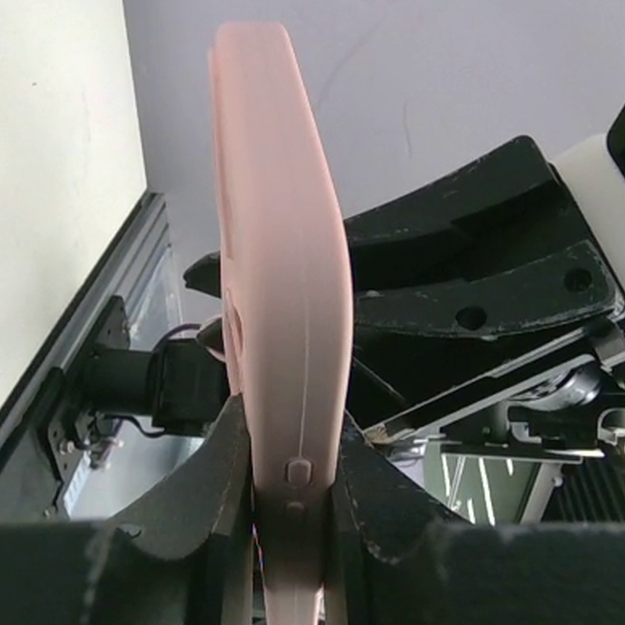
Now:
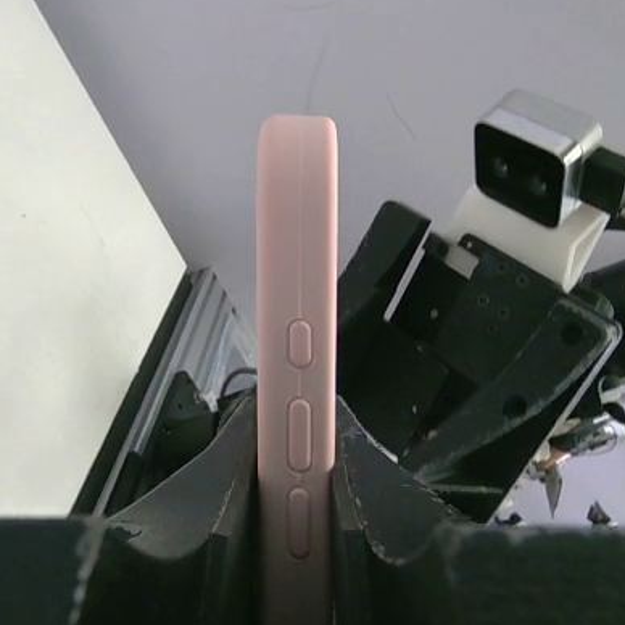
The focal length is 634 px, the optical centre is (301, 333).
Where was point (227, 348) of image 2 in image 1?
[156, 282]
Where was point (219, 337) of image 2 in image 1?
[153, 269]
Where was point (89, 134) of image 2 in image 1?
[107, 15]
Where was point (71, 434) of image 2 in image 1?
[15, 335]
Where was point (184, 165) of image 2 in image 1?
[181, 84]
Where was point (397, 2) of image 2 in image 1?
[452, 25]
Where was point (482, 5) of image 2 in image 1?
[521, 64]
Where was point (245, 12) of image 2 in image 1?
out of view
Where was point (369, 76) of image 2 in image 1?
[397, 80]
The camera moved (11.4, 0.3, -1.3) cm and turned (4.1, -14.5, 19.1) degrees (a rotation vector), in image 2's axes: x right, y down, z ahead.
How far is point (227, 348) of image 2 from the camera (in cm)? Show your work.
Match in image 1: (156, 282)
Lens distortion: small
Without the rotation = (156, 282) rotated by (-4.1, 14.5, -19.1) degrees = (315, 350)
Parallax in x = 315 - 227 = 88 px
Pixels from centre = 315 - 301 = 14 px
Depth = (focal length * move right - pixels from centre * move ahead) / parallax = (634 * 11.4 - 14 * (-1.3)) / 88 = (7227.6 - (-18.2)) / 88 = 7245.8 / 88 = 82.3 cm
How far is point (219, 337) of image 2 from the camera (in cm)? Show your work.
Match in image 1: (153, 269)
Lens distortion: small
Without the rotation = (153, 269) rotated by (-4.1, 14.5, -19.1) degrees = (309, 339)
Parallax in x = 309 - 219 = 90 px
Pixels from centre = 309 - 301 = 8 px
Depth = (focal length * move right - pixels from centre * move ahead) / parallax = (634 * 11.4 - 8 * (-1.3)) / 90 = (7227.6 - (-10.4)) / 90 = 7238 / 90 = 80.4 cm
